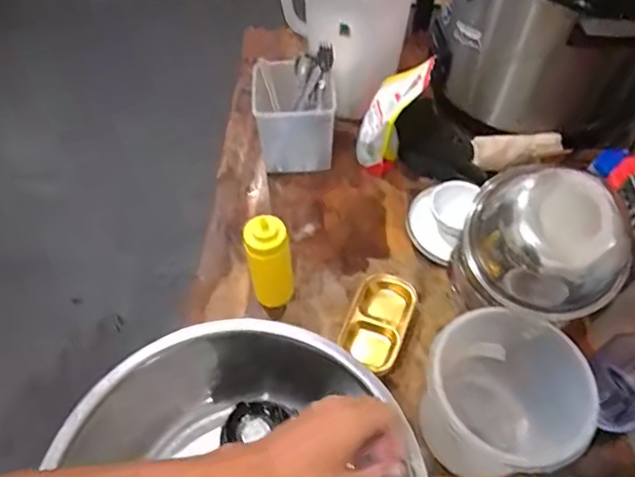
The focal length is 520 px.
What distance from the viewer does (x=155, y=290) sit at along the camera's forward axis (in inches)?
62.57

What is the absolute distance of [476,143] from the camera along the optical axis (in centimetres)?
93.0

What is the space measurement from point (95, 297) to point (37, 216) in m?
0.369

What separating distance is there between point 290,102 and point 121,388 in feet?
1.816

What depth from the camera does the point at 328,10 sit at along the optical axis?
0.905m

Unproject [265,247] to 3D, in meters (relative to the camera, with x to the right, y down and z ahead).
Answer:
(-0.067, 0.012, 0.675)

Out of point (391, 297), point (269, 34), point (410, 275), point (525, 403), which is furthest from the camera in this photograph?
point (269, 34)

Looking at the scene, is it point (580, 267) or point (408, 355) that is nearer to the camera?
point (580, 267)

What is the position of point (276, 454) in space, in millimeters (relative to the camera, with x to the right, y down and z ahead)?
(-34, 179, 432)

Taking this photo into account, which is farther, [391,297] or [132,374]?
[391,297]

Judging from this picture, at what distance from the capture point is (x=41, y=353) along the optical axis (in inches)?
66.17

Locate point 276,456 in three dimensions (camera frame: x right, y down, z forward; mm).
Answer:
(-34, 180, 431)

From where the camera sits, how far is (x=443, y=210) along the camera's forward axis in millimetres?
862

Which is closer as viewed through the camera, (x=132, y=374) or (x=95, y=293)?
(x=132, y=374)

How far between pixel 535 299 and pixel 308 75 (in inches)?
21.08

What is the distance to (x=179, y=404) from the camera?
0.656 metres

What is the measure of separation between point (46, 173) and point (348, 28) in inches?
51.92

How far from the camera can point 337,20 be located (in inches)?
35.29

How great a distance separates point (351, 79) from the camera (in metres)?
0.960

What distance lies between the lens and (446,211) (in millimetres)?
855

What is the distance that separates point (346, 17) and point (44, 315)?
1.445 metres

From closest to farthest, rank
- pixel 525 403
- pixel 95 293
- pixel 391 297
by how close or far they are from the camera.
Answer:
pixel 525 403, pixel 391 297, pixel 95 293

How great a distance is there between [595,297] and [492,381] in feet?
0.623
